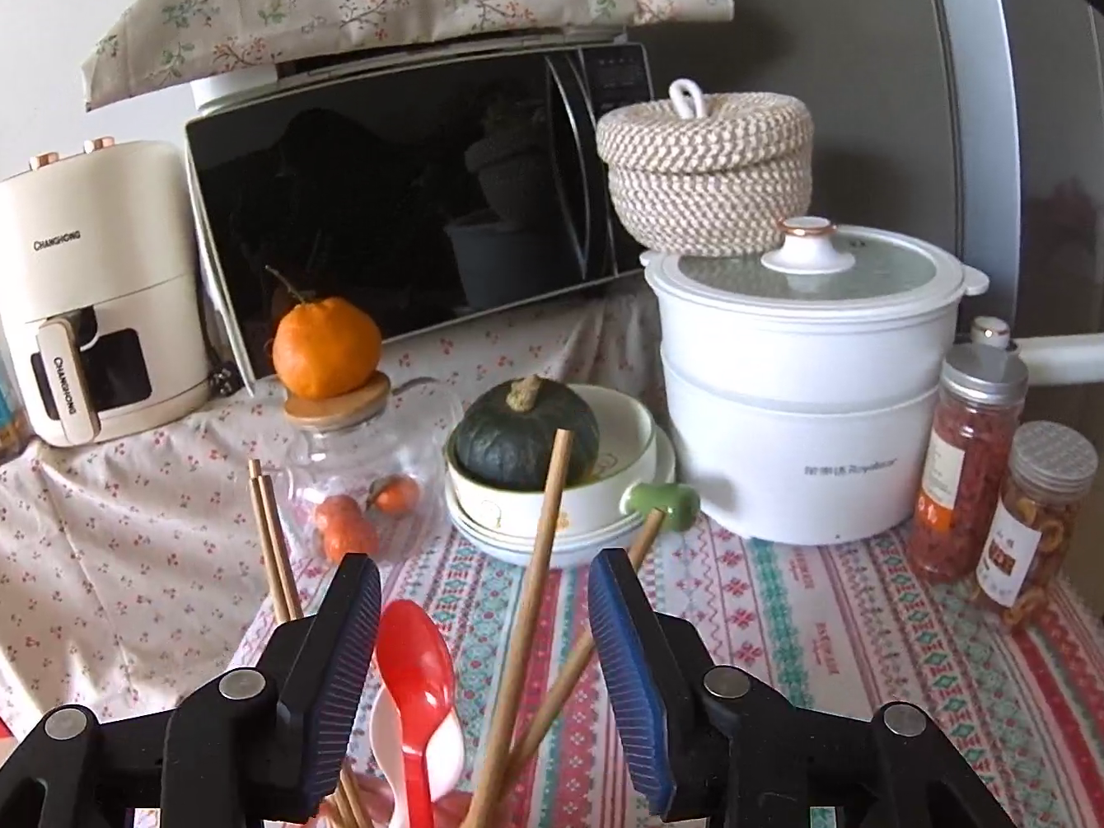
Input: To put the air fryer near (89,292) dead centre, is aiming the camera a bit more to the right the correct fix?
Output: no
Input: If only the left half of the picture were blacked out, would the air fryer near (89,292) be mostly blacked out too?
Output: yes
